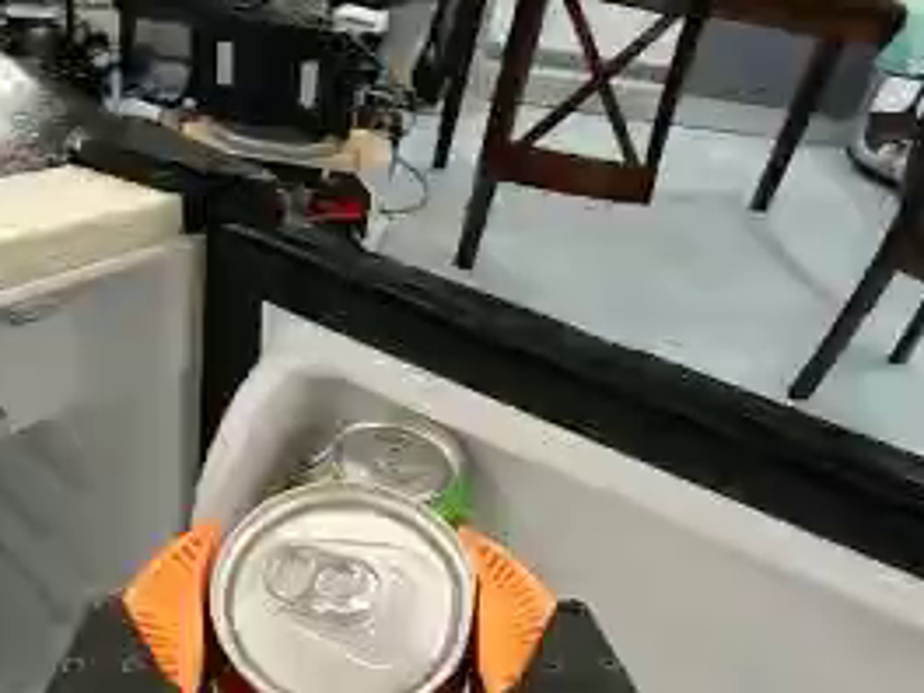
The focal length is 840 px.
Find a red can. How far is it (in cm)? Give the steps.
Pixel: (337, 586)
Endpoints: (225, 677), (460, 677)
Apparent span = 460 - 225 = 235 px
True span ≈ 4.1 cm
Depth = focal length × true span / apparent span = 840 × 4.1 / 235 = 14.7 cm
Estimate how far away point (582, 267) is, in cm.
230.2
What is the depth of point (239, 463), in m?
0.334
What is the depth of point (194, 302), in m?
0.390
